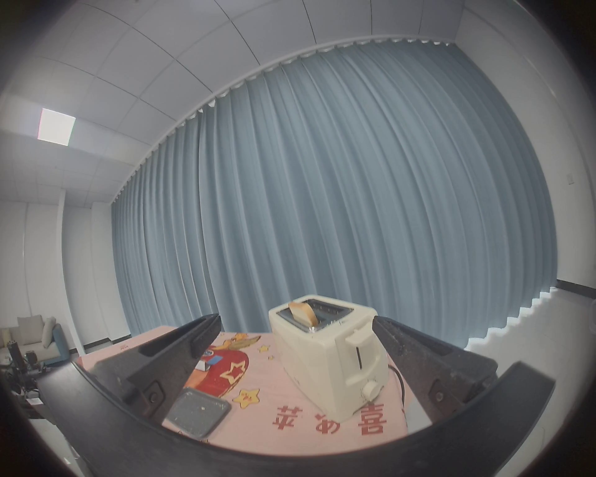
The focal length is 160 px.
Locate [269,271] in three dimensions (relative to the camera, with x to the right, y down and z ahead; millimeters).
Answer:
(-196, 226, 1088)

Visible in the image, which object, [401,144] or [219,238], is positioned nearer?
[401,144]

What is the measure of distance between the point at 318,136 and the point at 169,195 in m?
1.611

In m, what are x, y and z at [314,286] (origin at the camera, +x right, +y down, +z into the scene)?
(0.099, 0.300, 0.973)

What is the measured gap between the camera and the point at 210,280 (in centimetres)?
120.5

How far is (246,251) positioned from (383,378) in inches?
44.20

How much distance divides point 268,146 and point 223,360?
1.303m

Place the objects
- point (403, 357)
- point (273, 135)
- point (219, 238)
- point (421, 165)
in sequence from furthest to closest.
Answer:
point (219, 238) > point (273, 135) > point (421, 165) > point (403, 357)

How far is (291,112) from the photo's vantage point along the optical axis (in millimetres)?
1070

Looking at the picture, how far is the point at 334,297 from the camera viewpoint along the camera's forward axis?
3.188 feet

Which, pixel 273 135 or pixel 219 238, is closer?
pixel 273 135

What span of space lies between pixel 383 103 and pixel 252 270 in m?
1.531

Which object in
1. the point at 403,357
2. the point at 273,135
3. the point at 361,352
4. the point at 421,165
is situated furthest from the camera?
the point at 273,135

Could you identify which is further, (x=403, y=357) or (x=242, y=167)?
(x=242, y=167)

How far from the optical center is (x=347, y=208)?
973 mm

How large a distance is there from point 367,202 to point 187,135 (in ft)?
6.531

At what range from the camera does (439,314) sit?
0.772 meters

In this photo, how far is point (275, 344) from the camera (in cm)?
45.1

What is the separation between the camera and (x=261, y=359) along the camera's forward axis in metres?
0.375

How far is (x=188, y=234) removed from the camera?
1.290 metres

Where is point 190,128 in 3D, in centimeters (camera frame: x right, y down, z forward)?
(-123.4, -126.7, 140.7)

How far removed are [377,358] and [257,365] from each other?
314 millimetres

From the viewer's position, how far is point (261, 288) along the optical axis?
1083 millimetres
